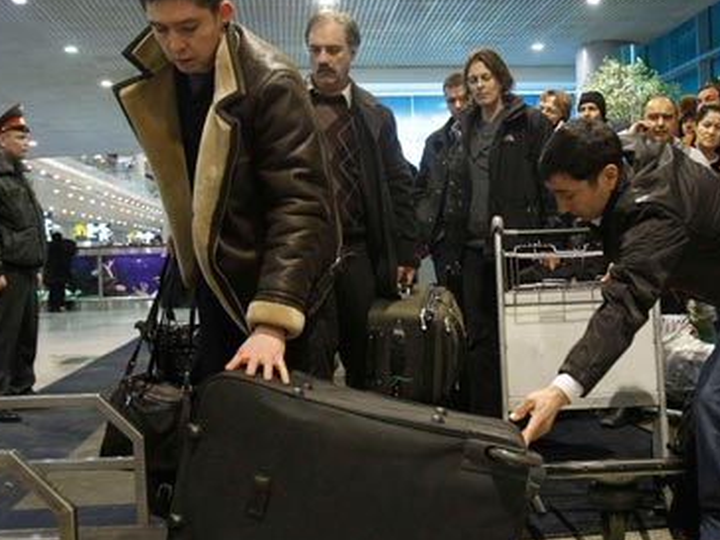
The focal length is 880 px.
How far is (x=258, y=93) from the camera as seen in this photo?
6.21ft

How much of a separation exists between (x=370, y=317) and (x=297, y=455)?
1448 mm

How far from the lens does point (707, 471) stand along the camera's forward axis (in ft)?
9.61

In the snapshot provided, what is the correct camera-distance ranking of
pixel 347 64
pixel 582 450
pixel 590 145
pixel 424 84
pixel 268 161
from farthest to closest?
pixel 424 84
pixel 582 450
pixel 347 64
pixel 590 145
pixel 268 161

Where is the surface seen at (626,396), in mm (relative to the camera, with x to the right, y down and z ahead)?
(1066, 508, 3531)

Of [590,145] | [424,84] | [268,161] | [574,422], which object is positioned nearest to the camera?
[268,161]

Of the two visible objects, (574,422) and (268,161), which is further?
(574,422)

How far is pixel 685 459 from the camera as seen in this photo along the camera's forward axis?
3148 millimetres

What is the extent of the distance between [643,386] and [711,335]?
2.54 feet

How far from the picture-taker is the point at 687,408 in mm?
3343

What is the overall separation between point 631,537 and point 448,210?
180 centimetres

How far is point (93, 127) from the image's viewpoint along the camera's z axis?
2166 centimetres

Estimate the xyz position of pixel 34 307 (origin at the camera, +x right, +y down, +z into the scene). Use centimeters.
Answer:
(-224, 26, 601)

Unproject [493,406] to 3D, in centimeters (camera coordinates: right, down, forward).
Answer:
(62, 64, 409)

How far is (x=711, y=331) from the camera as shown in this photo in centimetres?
413

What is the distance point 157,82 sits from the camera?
2036mm

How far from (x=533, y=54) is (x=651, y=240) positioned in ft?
43.3

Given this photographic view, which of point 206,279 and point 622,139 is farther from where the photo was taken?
point 622,139

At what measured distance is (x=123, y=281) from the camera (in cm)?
1929

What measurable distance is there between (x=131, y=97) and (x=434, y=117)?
14069 millimetres

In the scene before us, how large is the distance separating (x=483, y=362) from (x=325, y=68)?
1603 millimetres

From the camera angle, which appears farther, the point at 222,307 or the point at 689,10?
the point at 689,10

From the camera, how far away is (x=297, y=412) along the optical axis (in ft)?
5.22
